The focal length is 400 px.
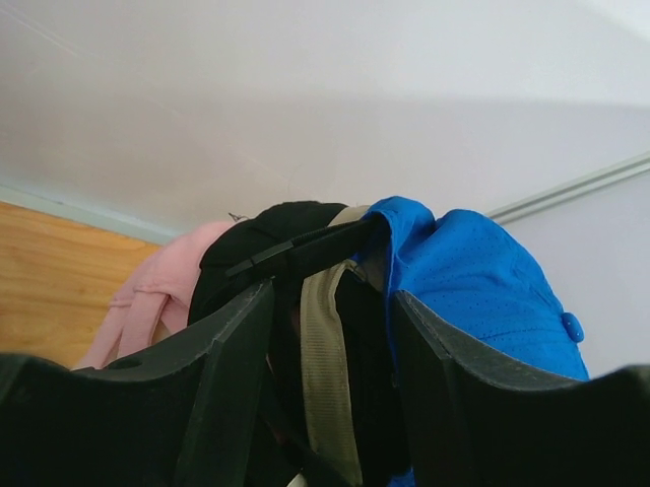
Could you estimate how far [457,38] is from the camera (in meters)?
0.423

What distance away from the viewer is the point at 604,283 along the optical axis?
2.377 ft

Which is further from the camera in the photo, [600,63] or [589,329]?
[589,329]

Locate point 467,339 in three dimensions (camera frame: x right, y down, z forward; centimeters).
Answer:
(3.3, 2.2, 9.6)

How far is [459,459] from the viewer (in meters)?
0.069

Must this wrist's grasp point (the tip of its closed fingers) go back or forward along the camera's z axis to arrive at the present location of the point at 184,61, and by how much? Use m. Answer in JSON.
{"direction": "forward", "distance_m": 0.237}

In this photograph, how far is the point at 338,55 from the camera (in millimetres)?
414

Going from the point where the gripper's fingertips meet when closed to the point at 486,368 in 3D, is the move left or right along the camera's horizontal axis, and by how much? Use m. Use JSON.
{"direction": "right", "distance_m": 0.031}

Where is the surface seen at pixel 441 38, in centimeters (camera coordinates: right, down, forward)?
(11.7, -22.3, 41.9)

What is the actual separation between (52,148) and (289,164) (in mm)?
290

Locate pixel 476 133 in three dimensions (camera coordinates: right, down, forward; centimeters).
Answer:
(21.6, -16.8, 58.4)

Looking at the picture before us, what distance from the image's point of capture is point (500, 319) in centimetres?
15.4

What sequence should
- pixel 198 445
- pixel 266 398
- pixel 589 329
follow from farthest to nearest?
1. pixel 589 329
2. pixel 266 398
3. pixel 198 445

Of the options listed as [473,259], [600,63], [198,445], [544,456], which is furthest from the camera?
[600,63]

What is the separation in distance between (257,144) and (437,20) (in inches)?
10.06

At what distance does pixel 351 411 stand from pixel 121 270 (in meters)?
0.538

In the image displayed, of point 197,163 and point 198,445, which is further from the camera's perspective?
point 197,163

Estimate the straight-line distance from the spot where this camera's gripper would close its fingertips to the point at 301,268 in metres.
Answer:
0.020

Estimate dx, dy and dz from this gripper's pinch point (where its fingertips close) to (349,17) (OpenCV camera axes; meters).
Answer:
(0.019, -0.239, 0.228)

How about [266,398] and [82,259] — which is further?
[82,259]

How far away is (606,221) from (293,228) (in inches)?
30.84

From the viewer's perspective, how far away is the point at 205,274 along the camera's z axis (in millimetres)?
180

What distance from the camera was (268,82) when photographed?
42.9 cm

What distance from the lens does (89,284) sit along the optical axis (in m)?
0.531

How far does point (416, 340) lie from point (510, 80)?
19.78 inches

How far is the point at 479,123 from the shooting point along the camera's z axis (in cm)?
56.3
